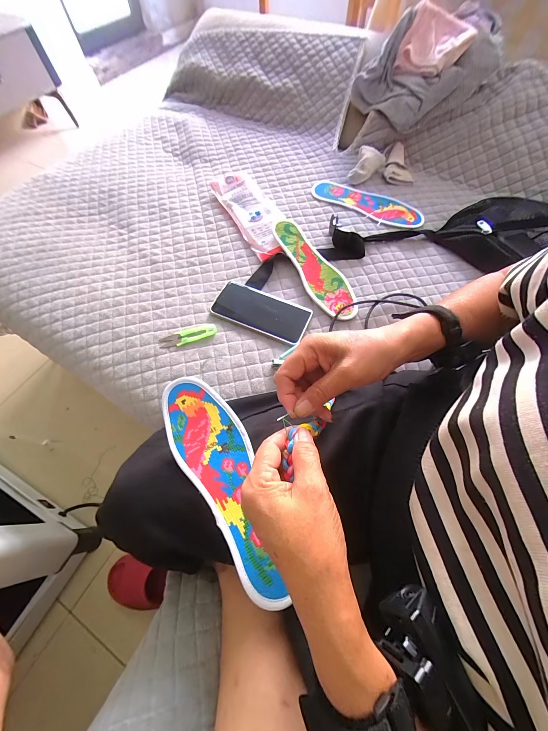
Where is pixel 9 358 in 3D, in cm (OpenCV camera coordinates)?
(-89.8, -2.4, 92.7)

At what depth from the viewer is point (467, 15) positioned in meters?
0.611

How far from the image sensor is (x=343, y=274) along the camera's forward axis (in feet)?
1.678

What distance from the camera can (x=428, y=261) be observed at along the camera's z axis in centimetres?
53.2

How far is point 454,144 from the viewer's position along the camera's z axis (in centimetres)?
63.6

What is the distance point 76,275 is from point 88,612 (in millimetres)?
751

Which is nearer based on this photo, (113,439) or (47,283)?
(47,283)

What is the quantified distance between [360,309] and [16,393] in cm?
109.2

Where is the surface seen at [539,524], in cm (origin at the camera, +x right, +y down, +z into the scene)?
(13.7, 8.2, 14.2)

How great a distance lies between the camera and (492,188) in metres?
0.623

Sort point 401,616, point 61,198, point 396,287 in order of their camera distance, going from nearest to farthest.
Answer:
point 401,616 < point 396,287 < point 61,198

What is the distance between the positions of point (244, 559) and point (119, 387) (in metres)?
0.309

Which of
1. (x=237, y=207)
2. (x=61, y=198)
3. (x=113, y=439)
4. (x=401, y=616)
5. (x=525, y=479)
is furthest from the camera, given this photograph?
(x=113, y=439)

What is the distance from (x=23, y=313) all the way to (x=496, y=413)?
68.9 cm

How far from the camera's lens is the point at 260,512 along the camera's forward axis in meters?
0.187

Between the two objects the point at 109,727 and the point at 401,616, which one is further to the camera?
the point at 109,727

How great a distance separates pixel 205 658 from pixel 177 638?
0.038 metres

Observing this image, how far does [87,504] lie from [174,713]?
59.5cm

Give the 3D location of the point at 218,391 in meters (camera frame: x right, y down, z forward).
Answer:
(-0.083, 0.039, 0.413)

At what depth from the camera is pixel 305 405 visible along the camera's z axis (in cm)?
25.0

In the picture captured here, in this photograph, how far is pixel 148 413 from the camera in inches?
16.28

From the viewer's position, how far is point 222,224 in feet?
1.862
